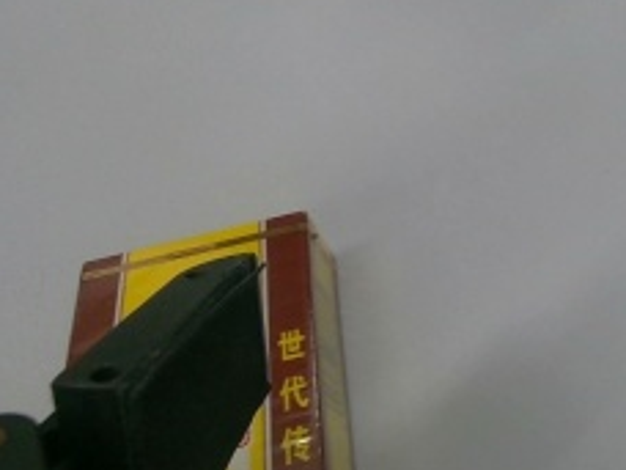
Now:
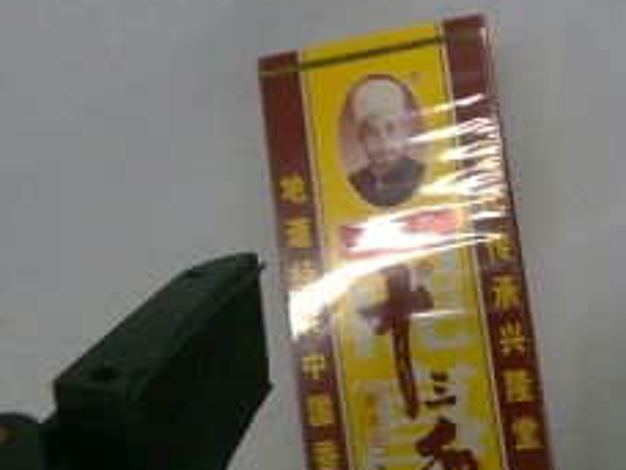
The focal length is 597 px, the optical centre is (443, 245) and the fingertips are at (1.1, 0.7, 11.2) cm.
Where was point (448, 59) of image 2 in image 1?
[267, 250]
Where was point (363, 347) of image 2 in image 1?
out of view
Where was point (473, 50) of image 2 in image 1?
[293, 241]
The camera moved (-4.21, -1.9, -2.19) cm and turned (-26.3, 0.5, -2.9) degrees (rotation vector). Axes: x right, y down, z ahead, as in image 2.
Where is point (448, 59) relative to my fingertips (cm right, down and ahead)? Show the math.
Same point in image 1: (267, 250)
Lens distortion: small
With the camera's turn undone = (267, 250) rotated by (26.3, -0.5, 2.9) degrees = (248, -55)
Parallax in x = 248 - 448 = -200 px
Pixels from centre = 248 - 443 = -195 px
Depth = (focal length × move right - pixels from centre × move ahead) / parallax = (597 × (-4.21) - (-195) × (-2.19)) / (-200) = (-2513.37 - 427.05) / (-200) = -2940.42 / (-200) = 14.7 cm
Right of the camera = (x - centre x) × depth / focal length = (448 - 443) × 14.7 / 597 = 0.1 cm
Down from the camera = (y - centre y) × depth / focal length = (59 - 245) × 14.7 / 597 = -4.6 cm
Offset = (right, down, depth) - fingertips = (0.1, -4.6, 14.7) - (1.1, 0.7, 11.2) = (-1.0, -5.3, 3.5) cm
Would closing now pinch that exact spot? no
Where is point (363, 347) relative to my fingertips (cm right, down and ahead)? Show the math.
Same point in image 1: out of view, so can't triangulate
Depth by eye ≈ 14.1 cm
Right of the camera = (x - centre x) × depth / focal length = (363 - 443) × 14.1 / 597 = -1.9 cm
Down from the camera = (y - centre y) × depth / focal length = (347 - 245) × 14.1 / 597 = 2.4 cm
Offset = (right, down, depth) - fingertips = (-1.9, 2.4, 14.1) - (1.1, 0.7, 11.2) = (-3.0, 1.7, 2.9) cm
Would closing now pinch that exact spot? no
